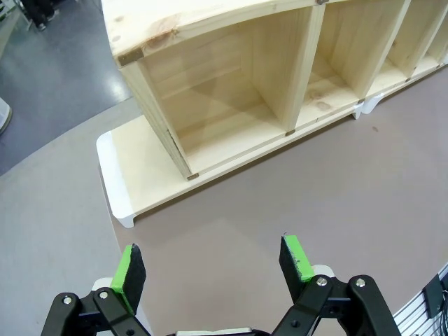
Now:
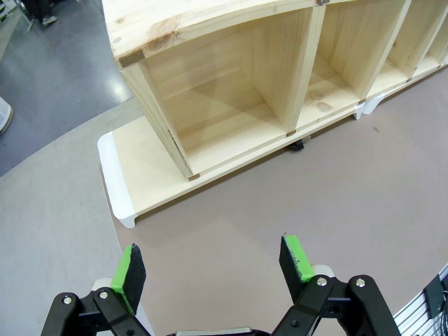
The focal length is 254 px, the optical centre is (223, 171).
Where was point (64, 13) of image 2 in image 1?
[63, 13]
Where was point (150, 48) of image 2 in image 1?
[150, 47]
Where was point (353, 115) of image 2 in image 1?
[353, 115]
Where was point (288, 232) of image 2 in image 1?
[288, 232]
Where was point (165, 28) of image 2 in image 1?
[164, 26]
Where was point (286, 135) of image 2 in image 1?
[285, 134]
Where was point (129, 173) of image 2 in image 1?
[128, 172]
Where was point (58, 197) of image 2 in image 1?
[57, 196]
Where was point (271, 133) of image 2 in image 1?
[270, 132]
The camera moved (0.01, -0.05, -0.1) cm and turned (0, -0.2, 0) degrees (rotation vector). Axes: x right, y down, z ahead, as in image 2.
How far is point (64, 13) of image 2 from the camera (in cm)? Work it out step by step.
Match in image 1: (63, 13)
Lens distortion: too large to triangulate
Depth ≈ 234.0 cm
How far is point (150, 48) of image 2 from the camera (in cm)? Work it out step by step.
Match in image 1: (150, 47)
Lens distortion: too large to triangulate
Depth ≈ 18.6 cm
